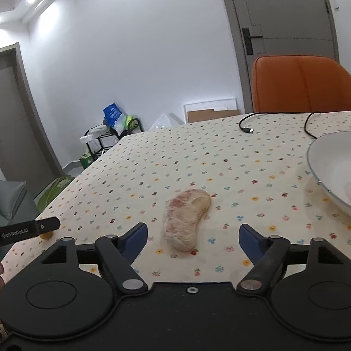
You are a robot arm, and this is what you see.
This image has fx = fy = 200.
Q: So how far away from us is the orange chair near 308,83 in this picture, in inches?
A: approx. 20.8in
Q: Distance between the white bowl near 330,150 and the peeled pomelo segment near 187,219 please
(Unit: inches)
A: approx. 8.9in
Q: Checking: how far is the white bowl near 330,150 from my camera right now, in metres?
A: approx. 0.226m
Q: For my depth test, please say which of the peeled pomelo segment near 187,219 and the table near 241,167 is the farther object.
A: the table
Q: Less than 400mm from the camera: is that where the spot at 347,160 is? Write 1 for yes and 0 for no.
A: 1
